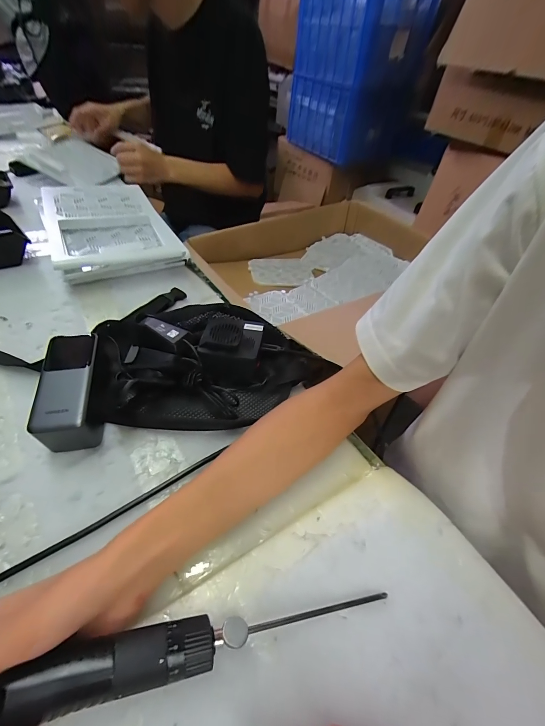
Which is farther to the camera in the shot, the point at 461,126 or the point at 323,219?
the point at 461,126

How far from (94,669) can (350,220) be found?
47.80 inches

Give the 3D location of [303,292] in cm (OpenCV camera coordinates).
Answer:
(7.1, -16.1, 80.3)

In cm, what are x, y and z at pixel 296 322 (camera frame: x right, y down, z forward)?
(4.0, -6.3, 56.7)

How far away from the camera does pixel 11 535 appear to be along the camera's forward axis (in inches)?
9.75

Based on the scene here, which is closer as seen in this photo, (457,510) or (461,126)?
(457,510)

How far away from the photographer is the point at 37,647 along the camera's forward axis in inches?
5.90

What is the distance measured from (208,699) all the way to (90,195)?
86.0 centimetres

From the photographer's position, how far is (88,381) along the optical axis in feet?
1.04

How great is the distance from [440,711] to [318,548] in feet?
0.43

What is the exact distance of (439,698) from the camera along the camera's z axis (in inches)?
7.96

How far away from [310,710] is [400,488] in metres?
0.21

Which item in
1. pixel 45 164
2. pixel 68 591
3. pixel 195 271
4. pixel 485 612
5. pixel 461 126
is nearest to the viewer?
pixel 68 591

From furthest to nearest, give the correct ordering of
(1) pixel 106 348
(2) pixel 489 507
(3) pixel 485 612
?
(1) pixel 106 348 → (2) pixel 489 507 → (3) pixel 485 612

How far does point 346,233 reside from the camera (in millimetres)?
1124

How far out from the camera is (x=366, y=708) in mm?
192

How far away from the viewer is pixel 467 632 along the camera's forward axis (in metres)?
0.23

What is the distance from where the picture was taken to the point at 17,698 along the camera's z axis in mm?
143

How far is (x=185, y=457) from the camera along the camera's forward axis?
0.33 meters

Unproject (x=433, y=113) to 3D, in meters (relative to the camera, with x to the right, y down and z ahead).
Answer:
(0.690, -1.061, 1.562)

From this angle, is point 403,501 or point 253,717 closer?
point 253,717

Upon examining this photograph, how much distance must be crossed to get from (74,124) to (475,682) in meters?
1.61
